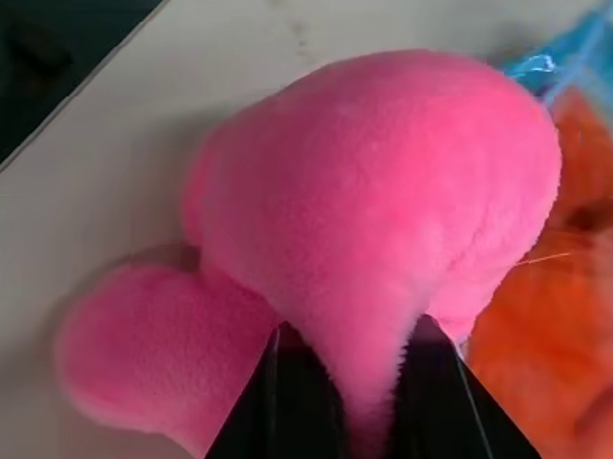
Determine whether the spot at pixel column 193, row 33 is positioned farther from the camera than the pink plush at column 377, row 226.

Yes.

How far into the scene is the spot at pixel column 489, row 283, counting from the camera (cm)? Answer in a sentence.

The camera is separated from the spot at pixel column 489, row 283 by 9.0 cm.

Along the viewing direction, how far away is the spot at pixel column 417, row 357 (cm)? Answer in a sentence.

The z-distance from the camera to the spot at pixel column 417, row 357 is 7.0 cm.

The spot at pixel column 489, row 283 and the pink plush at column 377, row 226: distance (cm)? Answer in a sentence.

The Euclidean distance from the spot at pixel column 489, row 283 to the pink plush at column 377, row 226 measures 2.7 cm.

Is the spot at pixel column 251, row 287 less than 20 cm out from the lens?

Yes.

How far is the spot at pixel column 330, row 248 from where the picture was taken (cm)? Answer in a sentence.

The spot at pixel column 330, row 248 has a depth from the camera of 7.3 cm.

